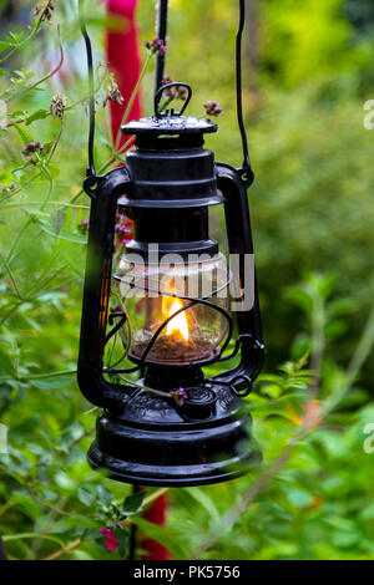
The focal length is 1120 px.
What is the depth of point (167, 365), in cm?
81.6
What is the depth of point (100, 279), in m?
0.78
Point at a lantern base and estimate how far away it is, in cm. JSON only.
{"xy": [176, 439], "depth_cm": 78.6}
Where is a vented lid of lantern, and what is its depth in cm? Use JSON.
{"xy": [170, 116], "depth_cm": 81.5}
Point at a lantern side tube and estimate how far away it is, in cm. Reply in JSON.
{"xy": [100, 289], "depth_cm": 77.6}
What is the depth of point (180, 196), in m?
0.78
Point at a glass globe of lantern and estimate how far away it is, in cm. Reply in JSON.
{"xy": [168, 310], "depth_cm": 81.6}
